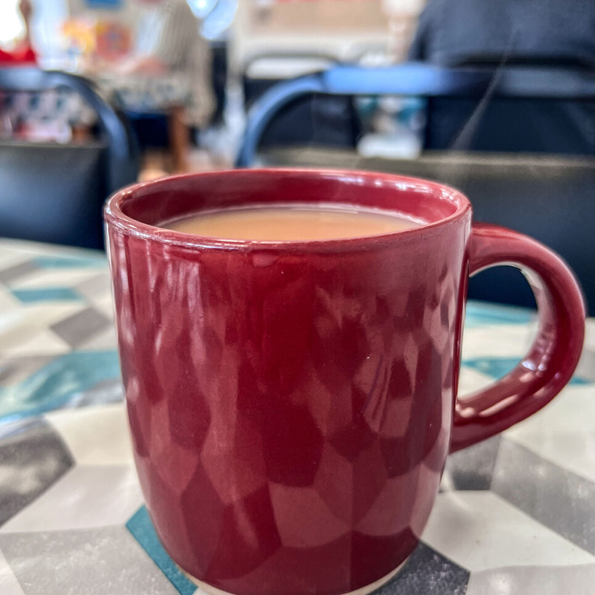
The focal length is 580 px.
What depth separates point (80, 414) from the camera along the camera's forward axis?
35cm

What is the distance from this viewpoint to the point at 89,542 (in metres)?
0.25

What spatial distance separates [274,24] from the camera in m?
4.63

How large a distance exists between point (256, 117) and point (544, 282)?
0.57 metres

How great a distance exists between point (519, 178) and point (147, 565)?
47 centimetres

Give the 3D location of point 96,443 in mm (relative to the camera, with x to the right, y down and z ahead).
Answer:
(-113, 82, 324)

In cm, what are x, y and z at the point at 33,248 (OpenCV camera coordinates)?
(-29, -5, 63)

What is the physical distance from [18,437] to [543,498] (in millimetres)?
281

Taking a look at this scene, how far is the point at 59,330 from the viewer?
45cm

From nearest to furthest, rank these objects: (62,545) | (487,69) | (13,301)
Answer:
(62,545) → (13,301) → (487,69)

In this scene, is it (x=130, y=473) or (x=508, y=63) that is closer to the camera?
(x=130, y=473)

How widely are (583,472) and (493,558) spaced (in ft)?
0.29

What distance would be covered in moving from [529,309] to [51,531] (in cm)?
46

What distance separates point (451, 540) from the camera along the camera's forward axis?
26 centimetres

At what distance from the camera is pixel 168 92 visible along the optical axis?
3195 mm

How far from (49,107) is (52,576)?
125 inches

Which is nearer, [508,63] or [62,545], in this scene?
[62,545]

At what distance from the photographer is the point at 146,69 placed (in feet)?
10.2

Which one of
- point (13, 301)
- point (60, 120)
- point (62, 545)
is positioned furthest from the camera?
point (60, 120)

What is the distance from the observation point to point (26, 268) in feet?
1.89

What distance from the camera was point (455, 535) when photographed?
26 centimetres

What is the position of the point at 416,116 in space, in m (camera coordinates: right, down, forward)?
(0.46, -0.71, 2.26)

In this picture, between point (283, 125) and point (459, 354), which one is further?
point (283, 125)
